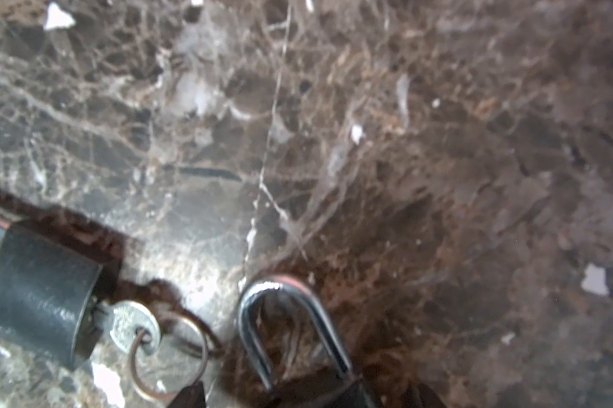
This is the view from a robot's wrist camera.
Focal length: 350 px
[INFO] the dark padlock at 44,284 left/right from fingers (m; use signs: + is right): -0.07
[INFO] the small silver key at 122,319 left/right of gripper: left
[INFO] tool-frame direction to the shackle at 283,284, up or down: up
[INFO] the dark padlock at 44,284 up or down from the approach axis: up
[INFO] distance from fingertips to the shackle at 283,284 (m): 0.03
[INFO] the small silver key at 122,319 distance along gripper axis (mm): 12
